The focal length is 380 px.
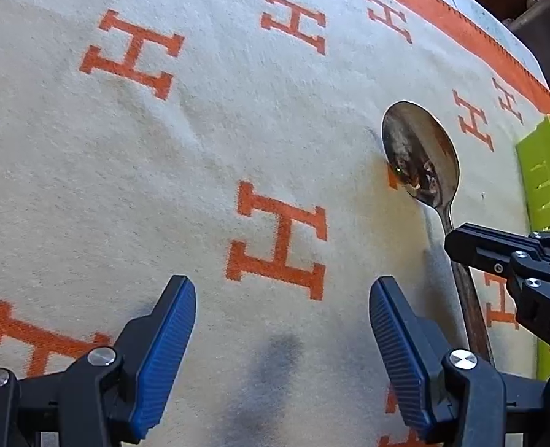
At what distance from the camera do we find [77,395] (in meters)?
0.066

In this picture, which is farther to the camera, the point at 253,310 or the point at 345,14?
the point at 345,14

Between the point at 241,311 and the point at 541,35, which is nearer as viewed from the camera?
the point at 241,311

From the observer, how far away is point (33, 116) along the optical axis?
134 millimetres

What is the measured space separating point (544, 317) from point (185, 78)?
7.58 inches

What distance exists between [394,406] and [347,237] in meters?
0.091

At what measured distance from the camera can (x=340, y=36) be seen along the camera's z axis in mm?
239

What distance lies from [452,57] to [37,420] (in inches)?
15.33

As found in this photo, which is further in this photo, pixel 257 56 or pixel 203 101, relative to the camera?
pixel 257 56

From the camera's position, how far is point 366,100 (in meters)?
0.227

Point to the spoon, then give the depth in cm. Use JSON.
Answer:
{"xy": [420, 161], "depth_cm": 21.3}

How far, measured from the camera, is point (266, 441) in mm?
138

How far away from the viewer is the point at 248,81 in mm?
190

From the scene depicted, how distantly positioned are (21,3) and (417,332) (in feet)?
0.756

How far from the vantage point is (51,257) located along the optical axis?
12.4 centimetres

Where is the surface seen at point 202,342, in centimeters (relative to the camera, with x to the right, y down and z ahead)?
(-2.8, 4.7, 14.1)

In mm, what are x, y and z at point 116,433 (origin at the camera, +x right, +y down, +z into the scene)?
(-33, 45, 66)

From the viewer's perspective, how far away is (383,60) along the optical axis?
25.1cm
